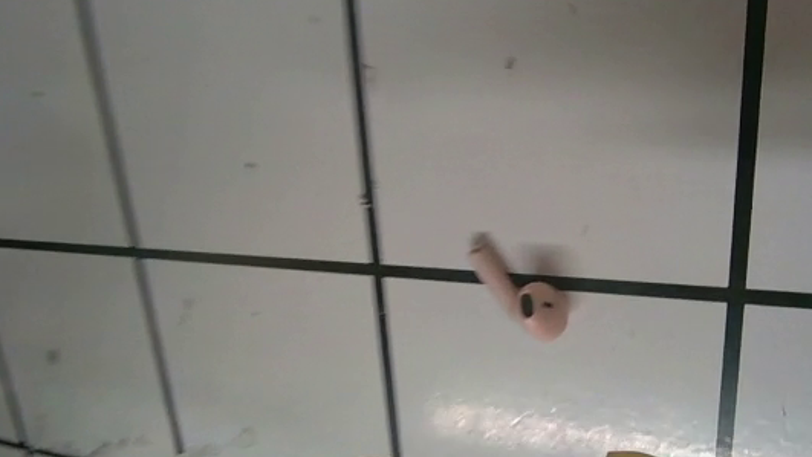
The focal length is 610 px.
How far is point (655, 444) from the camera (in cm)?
16.5
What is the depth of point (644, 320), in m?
0.156
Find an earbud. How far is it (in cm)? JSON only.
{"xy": [535, 304], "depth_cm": 15.2}
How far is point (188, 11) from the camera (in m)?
0.179
